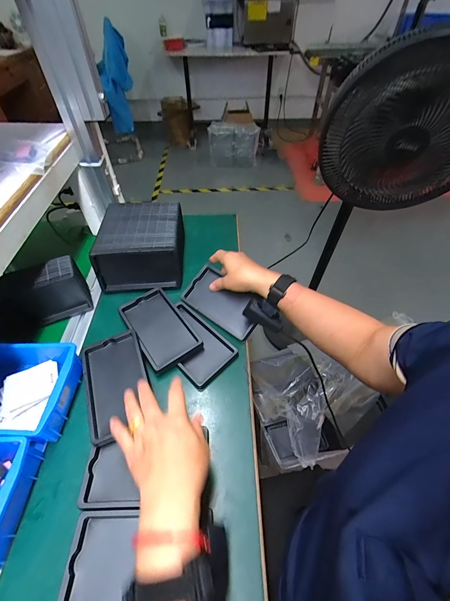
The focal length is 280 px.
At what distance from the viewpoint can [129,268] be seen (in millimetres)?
548

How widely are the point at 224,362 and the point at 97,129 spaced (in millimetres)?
528

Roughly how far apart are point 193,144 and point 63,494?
2680 millimetres

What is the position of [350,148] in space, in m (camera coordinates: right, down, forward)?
(0.272, -0.328, 0.602)

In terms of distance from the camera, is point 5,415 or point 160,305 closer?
point 5,415

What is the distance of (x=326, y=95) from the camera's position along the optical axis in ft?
6.623

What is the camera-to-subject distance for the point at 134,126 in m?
2.227

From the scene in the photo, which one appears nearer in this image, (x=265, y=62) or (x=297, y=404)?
(x=297, y=404)

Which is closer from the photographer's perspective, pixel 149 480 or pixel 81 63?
pixel 149 480

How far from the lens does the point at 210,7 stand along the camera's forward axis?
192.5 cm

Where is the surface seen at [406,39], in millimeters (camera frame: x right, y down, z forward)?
(301, -433, 461)

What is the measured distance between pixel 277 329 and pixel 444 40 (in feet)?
1.701

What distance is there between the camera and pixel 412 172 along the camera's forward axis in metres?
0.621

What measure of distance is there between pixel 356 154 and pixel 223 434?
625 mm

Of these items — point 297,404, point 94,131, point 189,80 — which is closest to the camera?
point 94,131

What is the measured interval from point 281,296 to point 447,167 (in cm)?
48.2

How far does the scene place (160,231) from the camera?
55.9 centimetres

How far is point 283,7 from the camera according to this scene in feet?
5.806

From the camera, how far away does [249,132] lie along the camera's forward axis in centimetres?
216.1

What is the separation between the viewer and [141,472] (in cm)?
27.6

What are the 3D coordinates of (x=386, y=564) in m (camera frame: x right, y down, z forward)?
(0.116, 0.189, 0.199)

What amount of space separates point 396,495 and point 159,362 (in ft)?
1.138

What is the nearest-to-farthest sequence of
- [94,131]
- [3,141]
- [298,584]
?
[298,584], [3,141], [94,131]
